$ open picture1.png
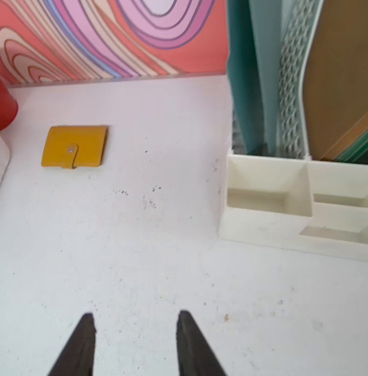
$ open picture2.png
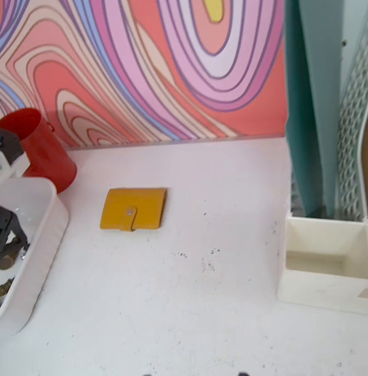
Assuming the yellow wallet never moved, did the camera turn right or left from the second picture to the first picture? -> Right.
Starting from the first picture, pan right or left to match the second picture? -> Left.
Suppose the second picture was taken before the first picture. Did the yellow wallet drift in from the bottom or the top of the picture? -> The bottom.
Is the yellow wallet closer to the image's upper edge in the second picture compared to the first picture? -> No.
